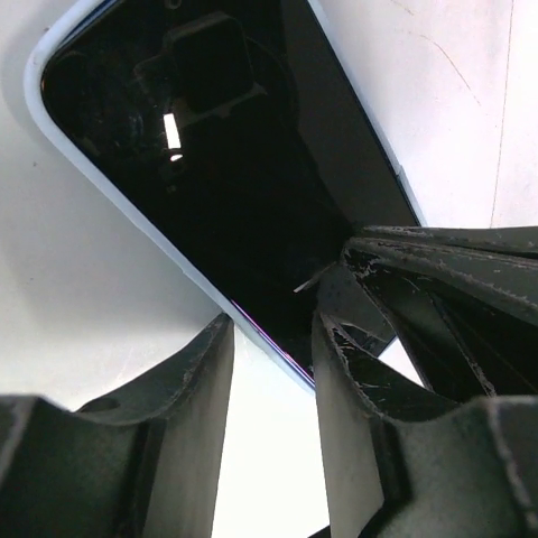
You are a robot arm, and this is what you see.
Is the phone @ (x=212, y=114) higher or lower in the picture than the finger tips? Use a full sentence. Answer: In the picture, the phone @ (x=212, y=114) appears higher than the finger tips.
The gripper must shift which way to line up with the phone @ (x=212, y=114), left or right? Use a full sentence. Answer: Aligning the TCP with the phone requires a shift to the left.
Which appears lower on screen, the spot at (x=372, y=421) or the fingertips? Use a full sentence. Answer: The spot at (x=372, y=421) is lower in the image.
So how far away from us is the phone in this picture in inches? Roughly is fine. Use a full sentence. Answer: The phone appears at a camera distance of 5 in.
